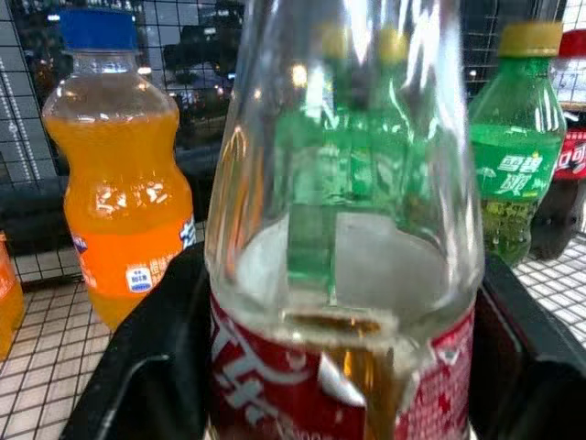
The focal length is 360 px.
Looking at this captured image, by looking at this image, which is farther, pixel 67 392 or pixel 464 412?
pixel 67 392

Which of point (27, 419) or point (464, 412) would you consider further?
point (27, 419)

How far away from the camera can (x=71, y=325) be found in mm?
216

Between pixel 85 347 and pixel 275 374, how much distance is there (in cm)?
19.1

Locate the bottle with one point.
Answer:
(340, 228)

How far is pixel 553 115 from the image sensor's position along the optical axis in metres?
0.213

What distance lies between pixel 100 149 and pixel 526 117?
9.11 inches

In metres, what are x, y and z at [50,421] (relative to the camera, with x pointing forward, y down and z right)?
(0.165, 0.093, -0.113)

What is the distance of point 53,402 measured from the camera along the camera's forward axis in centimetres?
17.3

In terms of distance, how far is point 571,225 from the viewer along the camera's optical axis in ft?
0.910

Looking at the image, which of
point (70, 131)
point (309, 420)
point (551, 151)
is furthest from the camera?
point (551, 151)

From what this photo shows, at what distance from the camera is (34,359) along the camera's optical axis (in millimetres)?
195

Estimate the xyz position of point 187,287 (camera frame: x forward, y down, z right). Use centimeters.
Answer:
(6.8, 1.3, -2.0)

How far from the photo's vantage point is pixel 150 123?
0.542 ft

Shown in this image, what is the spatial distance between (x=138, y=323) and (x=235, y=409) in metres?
0.022

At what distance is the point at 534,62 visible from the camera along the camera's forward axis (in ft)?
0.684

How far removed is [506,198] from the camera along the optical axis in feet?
0.741
